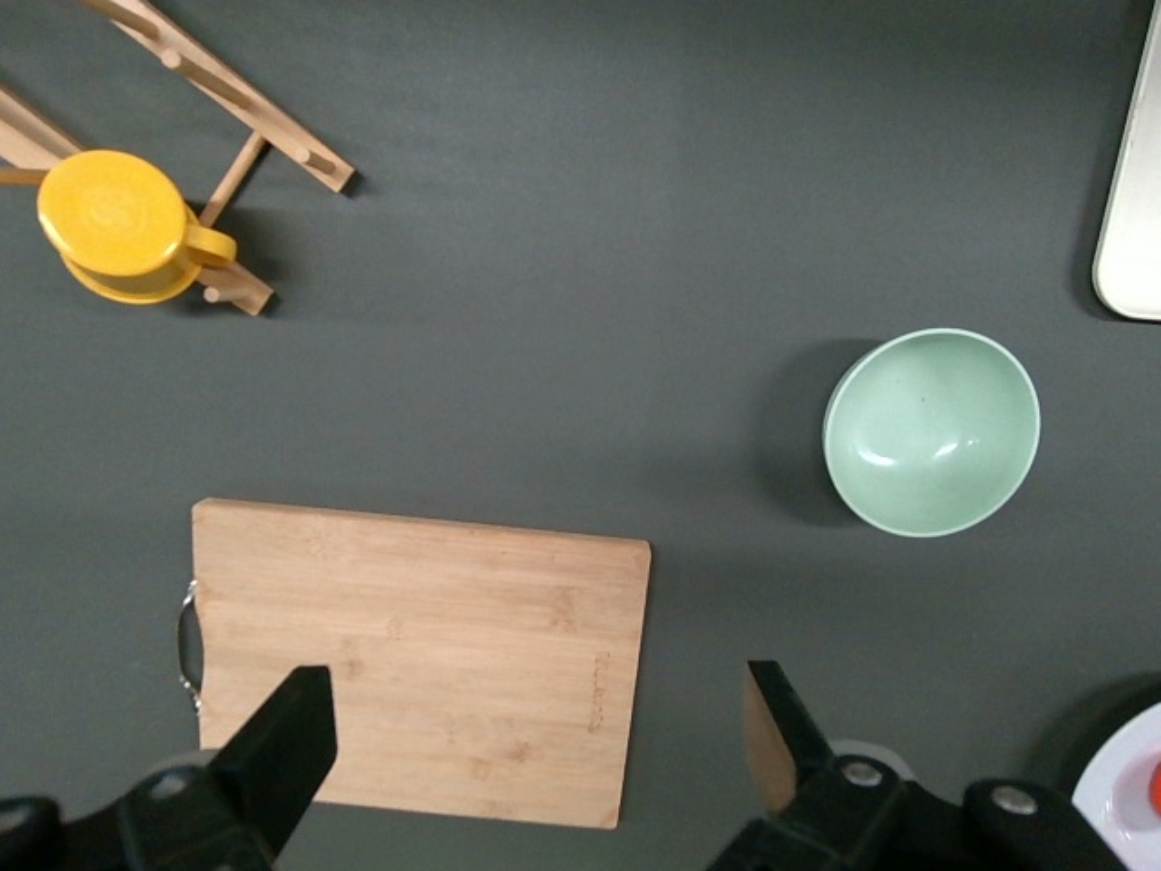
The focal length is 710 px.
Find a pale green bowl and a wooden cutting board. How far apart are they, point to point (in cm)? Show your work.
Pale green bowl: pixel (933, 418), depth ~ 48.2 cm
Wooden cutting board: pixel (478, 645), depth ~ 51.9 cm
Gap in the image plane ~ 36.0 cm
Depth gap = 51.9 - 48.2 = 3.7 cm
Total distance = sqrt(gap in the image plane**2 + depth gap**2) = sqrt(36.0**2 + 3.7**2) = 36.2 cm
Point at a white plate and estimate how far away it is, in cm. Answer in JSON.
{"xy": [1111, 793], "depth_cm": 52.1}
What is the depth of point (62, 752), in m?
0.560
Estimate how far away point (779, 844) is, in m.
0.083
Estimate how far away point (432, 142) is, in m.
0.459
